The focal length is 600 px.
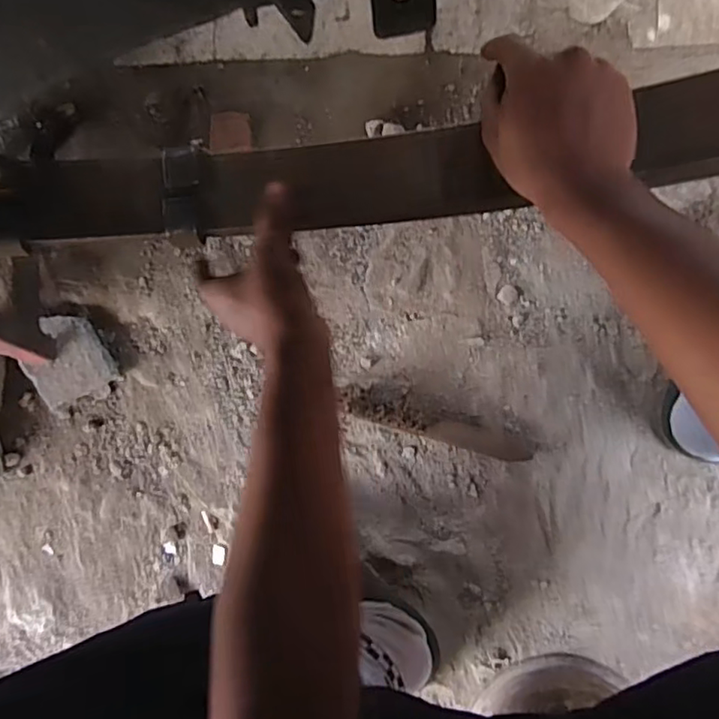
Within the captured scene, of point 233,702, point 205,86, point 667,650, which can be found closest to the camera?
point 233,702

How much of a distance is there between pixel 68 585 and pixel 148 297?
0.398 meters

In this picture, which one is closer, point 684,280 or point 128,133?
point 684,280

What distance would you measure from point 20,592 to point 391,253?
0.666 m

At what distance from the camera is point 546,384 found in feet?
2.223

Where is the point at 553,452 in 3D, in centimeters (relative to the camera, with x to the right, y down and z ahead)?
(22.1, 10.7, 68.5)

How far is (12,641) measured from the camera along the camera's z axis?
0.807 meters

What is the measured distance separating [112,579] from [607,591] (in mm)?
615

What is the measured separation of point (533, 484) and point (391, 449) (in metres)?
0.168

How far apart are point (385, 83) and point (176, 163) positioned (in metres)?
0.357

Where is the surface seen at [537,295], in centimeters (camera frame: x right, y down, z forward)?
(20.5, -7.4, 69.0)

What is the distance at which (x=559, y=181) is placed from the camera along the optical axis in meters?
0.400

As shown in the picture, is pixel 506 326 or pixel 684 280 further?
pixel 506 326

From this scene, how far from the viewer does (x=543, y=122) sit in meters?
0.402

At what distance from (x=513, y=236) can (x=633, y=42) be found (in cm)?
25.5

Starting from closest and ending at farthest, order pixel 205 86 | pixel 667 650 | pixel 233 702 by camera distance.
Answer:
pixel 233 702 → pixel 667 650 → pixel 205 86

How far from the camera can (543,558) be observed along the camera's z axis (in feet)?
2.268

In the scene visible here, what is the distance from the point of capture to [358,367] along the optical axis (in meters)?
0.723

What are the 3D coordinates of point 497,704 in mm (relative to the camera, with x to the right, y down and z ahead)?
(150, 373, 649)

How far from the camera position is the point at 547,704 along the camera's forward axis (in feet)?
1.998

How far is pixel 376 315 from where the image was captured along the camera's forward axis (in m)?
0.719

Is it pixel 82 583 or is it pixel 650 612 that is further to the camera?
pixel 82 583

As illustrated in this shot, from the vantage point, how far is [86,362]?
755 mm
